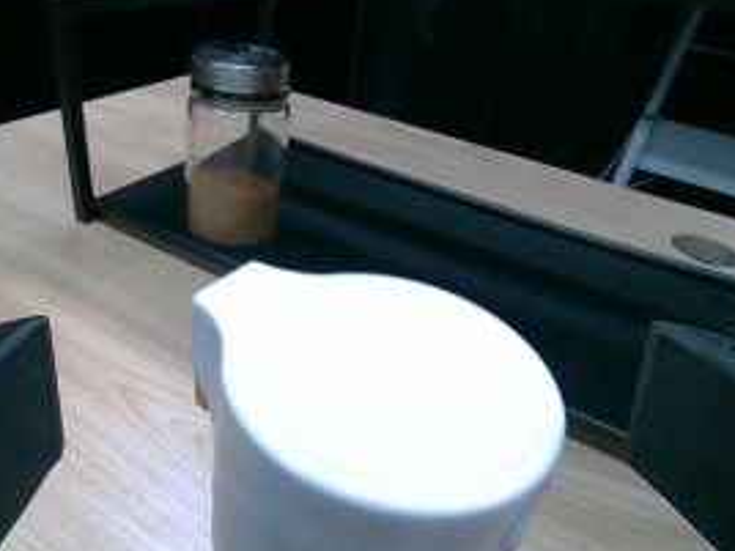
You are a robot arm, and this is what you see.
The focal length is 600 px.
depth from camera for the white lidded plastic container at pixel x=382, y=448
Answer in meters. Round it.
0.08 m
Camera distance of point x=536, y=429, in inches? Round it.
4 in
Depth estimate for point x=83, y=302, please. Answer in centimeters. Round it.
30 cm
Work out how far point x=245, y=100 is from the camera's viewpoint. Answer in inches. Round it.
12 in
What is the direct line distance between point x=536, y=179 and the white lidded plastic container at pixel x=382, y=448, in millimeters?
480 mm
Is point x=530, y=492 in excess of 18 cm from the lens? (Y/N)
N
